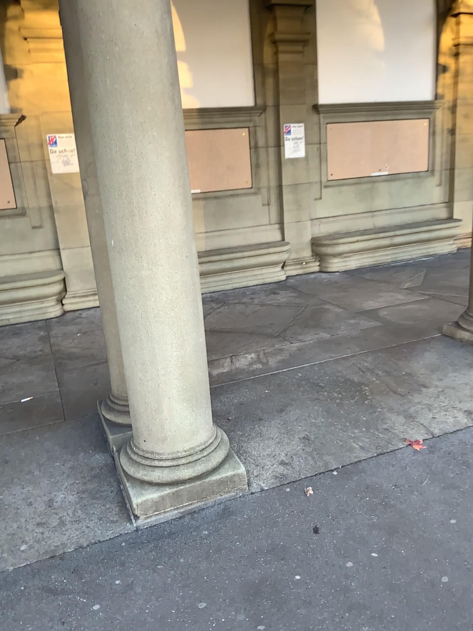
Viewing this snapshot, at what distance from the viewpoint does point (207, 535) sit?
2309mm

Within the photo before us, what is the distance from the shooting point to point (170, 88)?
2182 mm

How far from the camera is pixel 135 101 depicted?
211 centimetres

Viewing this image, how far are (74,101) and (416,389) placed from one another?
2.74 metres

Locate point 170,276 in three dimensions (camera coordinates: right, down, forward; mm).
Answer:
(-292, -145, 2328)

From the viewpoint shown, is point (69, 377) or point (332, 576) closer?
point (332, 576)

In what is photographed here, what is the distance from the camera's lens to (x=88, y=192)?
2.51m

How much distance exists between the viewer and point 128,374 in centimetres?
252

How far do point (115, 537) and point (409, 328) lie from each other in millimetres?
3250

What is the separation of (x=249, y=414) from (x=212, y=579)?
4.52ft

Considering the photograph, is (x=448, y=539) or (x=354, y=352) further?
(x=354, y=352)

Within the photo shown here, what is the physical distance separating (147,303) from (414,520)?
153 centimetres

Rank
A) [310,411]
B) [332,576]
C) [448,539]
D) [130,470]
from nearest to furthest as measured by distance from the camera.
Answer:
[332,576] < [448,539] < [130,470] < [310,411]

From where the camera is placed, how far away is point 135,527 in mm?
2391

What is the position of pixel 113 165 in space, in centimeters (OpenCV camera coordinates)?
(-51, -60, 219)

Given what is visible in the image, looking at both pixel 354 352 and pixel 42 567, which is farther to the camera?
pixel 354 352

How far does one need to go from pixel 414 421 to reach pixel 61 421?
2.24m

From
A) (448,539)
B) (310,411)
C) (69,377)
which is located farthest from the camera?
(69,377)

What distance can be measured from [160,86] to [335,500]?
201 centimetres

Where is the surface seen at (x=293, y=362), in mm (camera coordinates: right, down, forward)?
(459, 427, 4148)

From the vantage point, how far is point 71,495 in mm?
2650

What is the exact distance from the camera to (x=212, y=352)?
4461 millimetres

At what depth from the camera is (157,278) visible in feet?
7.60
